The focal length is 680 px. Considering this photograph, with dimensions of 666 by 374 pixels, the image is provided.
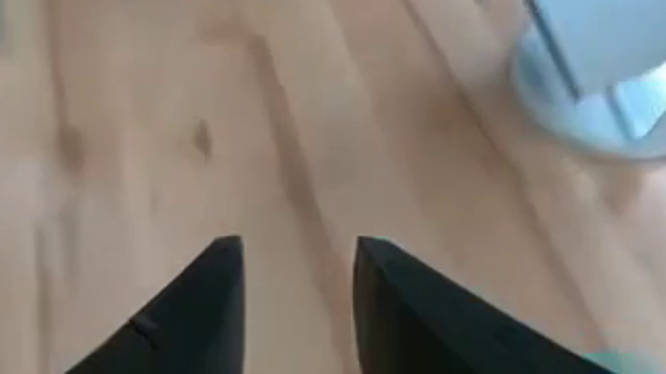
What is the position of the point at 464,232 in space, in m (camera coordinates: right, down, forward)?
(0.059, 0.021, 0.326)

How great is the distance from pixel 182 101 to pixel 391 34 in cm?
13.0

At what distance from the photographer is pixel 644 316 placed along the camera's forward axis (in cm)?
31.2

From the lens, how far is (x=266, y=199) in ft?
1.069

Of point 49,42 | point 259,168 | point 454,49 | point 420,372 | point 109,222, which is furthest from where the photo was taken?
point 454,49

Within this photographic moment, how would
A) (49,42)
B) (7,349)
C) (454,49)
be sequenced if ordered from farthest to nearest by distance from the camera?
(454,49) → (49,42) → (7,349)

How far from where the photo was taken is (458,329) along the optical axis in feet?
0.255

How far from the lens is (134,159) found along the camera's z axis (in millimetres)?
330

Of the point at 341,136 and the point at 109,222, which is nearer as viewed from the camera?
the point at 109,222

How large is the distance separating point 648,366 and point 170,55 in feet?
0.902

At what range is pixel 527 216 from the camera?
33.6cm

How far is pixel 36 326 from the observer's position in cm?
27.6

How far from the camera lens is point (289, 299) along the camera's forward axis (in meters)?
0.296

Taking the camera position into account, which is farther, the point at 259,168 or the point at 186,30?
the point at 186,30

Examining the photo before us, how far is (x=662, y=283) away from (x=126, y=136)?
26.0 centimetres

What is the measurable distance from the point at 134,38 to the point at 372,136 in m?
0.148

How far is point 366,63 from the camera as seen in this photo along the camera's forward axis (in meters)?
0.386

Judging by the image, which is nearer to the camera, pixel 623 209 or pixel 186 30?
pixel 623 209

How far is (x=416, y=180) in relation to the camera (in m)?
0.342

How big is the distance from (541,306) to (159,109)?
0.678 ft

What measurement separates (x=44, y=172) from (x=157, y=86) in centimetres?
7.7

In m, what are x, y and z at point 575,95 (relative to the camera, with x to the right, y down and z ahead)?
(0.105, -0.041, 0.313)

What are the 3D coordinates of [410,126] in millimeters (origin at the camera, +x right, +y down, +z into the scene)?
(39, -32, 362)
